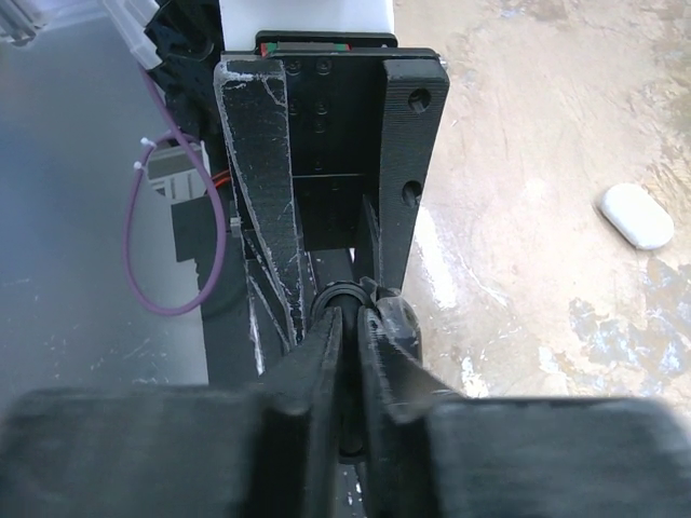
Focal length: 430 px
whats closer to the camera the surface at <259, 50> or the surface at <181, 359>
The surface at <259, 50>.
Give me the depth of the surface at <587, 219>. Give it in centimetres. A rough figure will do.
~40 cm.
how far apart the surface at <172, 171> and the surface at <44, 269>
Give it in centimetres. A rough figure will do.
~16 cm.
